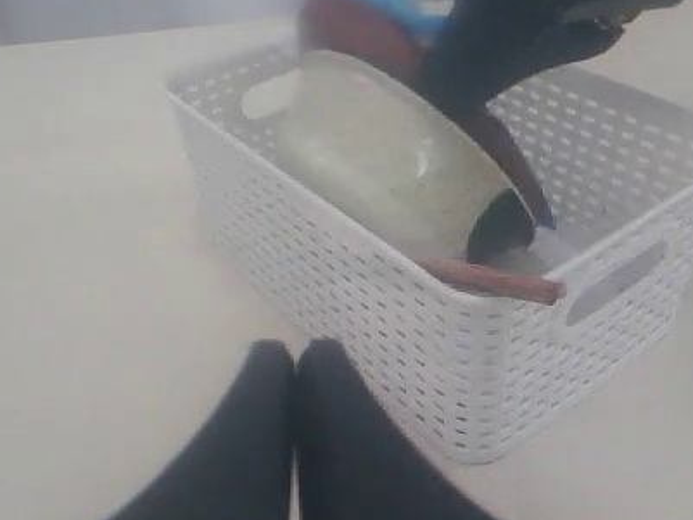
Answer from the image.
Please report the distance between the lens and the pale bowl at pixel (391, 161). 0.323 meters
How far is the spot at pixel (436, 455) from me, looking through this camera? 0.333 meters
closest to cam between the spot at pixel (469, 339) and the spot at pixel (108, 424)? the spot at pixel (469, 339)
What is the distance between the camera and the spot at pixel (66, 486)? 0.327 meters
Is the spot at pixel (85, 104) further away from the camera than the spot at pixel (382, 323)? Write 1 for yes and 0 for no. 1
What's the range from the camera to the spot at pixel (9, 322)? 0.400 meters
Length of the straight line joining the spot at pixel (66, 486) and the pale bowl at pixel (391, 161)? 0.174 meters
